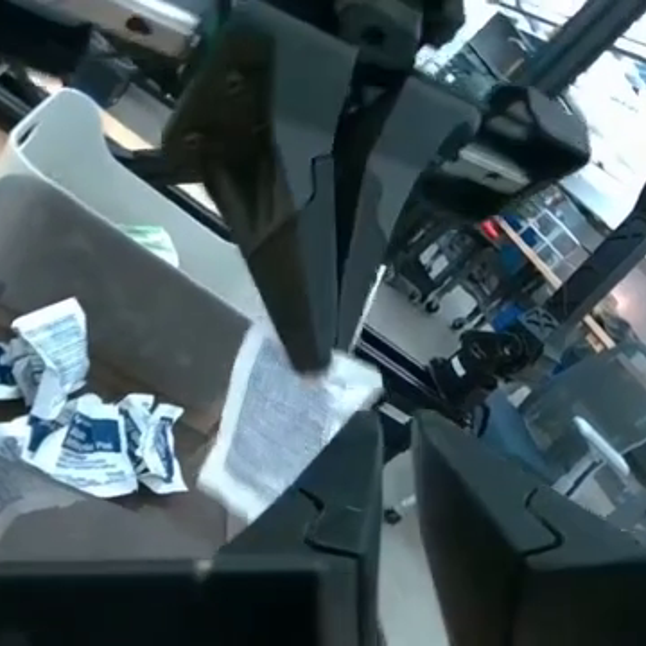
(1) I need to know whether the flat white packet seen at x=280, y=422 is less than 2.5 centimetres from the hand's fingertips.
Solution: No.
